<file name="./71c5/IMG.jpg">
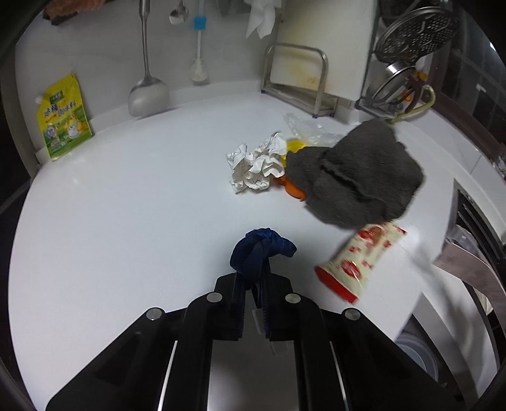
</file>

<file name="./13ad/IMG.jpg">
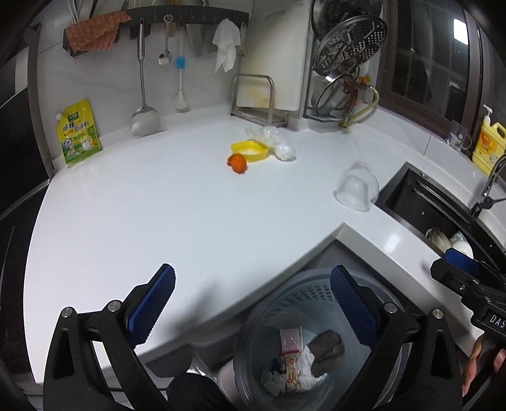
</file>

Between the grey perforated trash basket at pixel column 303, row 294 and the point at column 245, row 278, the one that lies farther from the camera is the grey perforated trash basket at pixel column 303, row 294.
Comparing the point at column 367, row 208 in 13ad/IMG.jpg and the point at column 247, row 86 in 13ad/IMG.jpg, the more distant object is the point at column 247, row 86 in 13ad/IMG.jpg.
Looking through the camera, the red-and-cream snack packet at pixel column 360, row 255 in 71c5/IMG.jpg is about 13.4 cm away.
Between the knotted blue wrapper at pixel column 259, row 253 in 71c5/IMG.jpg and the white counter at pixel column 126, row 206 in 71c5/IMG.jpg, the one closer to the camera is the knotted blue wrapper.
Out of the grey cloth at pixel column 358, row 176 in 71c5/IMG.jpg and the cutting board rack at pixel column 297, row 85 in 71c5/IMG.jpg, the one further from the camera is the cutting board rack.
